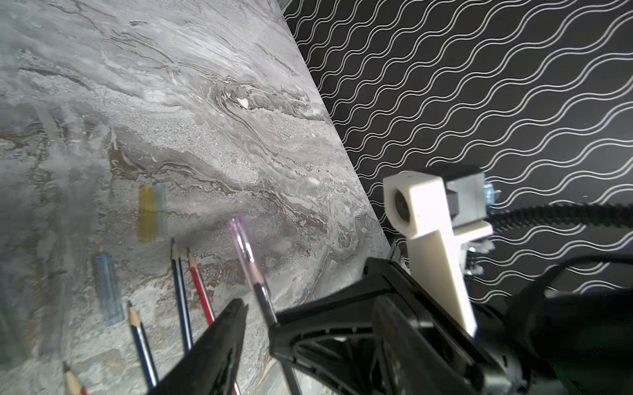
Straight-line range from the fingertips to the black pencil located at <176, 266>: 6.3in.
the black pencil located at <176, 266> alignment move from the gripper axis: 4.8in to the left, 2.4in down.
